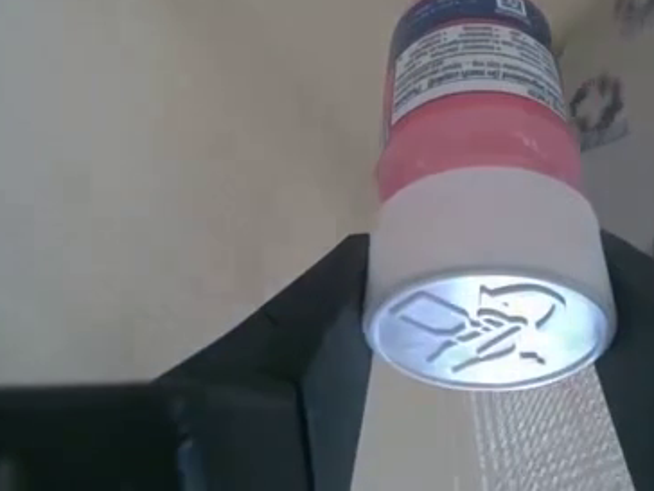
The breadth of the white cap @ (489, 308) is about 3.4 centimeters.
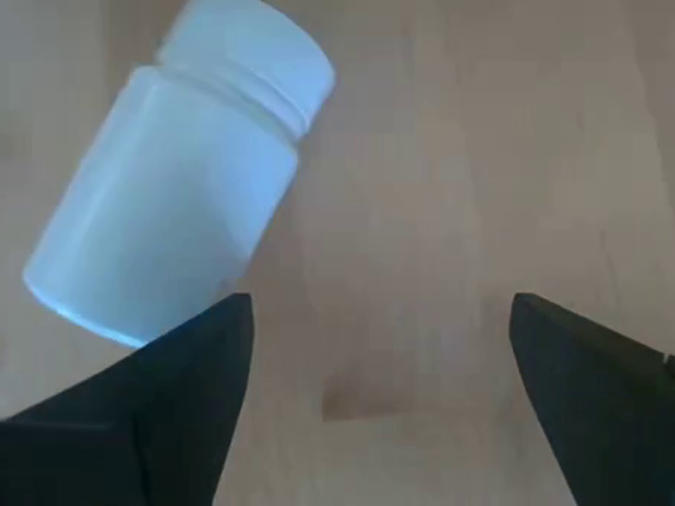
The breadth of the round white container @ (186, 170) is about 3.9 centimeters.
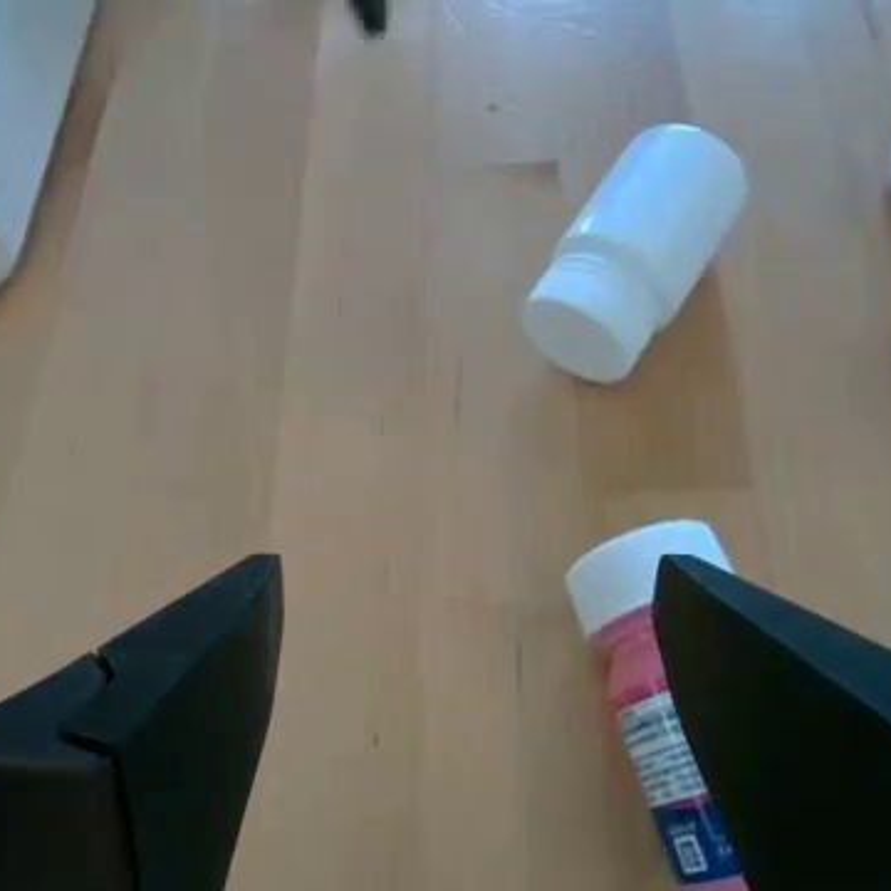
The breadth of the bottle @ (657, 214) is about 4.0 centimeters.
